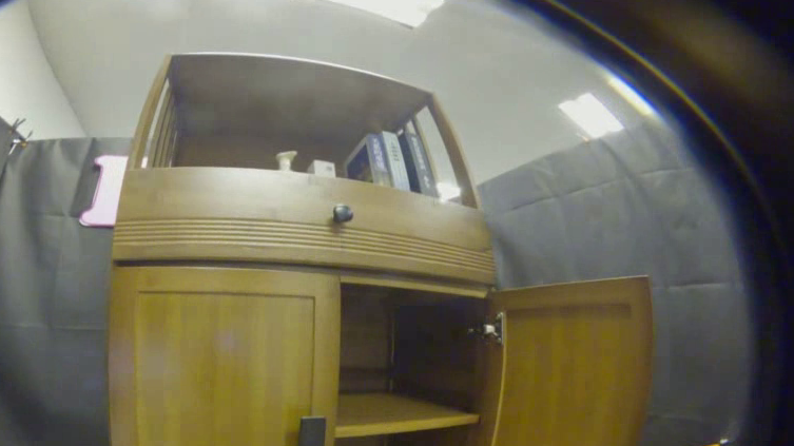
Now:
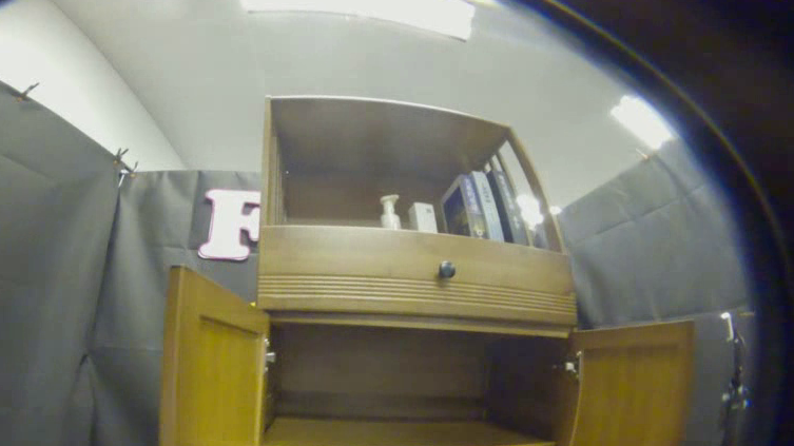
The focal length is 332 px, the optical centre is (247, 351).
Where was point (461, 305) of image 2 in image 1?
moved
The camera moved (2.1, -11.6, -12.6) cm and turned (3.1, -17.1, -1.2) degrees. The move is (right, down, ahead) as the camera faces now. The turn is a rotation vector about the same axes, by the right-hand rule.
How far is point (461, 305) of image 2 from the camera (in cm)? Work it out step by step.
In image 1: it moved, so can't triangulate
Depth ≈ 23.6 cm
